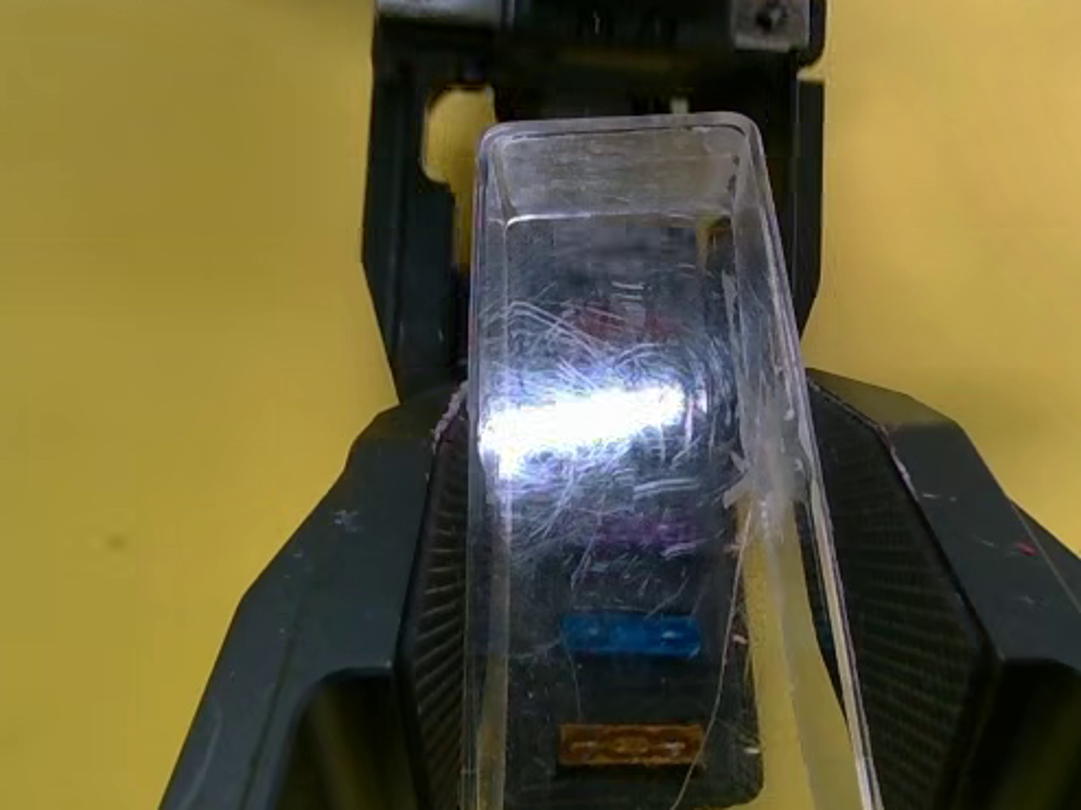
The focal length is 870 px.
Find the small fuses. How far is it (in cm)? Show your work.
Location: (633, 640)
Edges: (562, 631), (698, 636)
Size in pixels = sqrt((698 - 562)^2 + (636 - 631)^2) = 136 px
Physical size: about 1.4 cm
Depth = focal length * physical size / size in pixels = 870 * 1.4 / 136 = 9.0 cm
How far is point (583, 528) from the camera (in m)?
0.094
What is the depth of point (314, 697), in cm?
5.7
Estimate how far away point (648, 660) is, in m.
0.091
